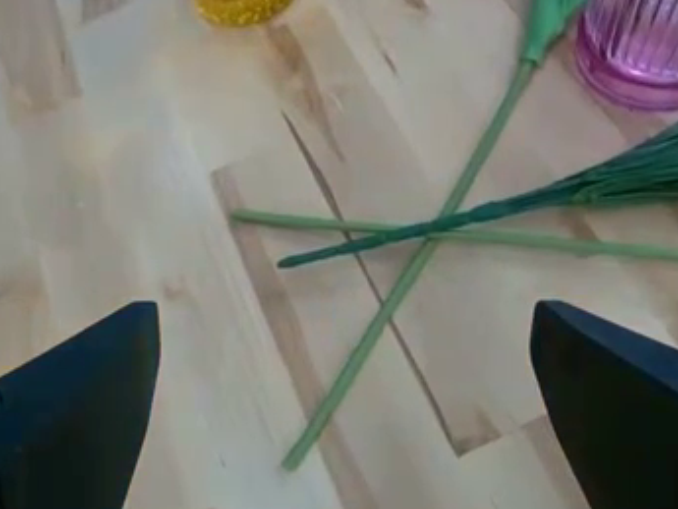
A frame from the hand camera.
Question: Compared with point [667, 421], is point [297, 242] closer to the camera? (Y/N)
Answer: N.

Question: Depth comparison between point [452, 89] and point [20, 498]: which is farther?
Answer: point [452, 89]

Question: Find the distance between point [342, 315] and the camera. Measure in centimetres. Digits only.
Answer: 25.6

Question: I want to know how far point [452, 89] is from point [297, 242]. Measure in centimetres. Digits only.
Answer: 10.0

Question: In this picture, how far from the camera is point [126, 283], in centimetres? Digits only.
Answer: 27.6

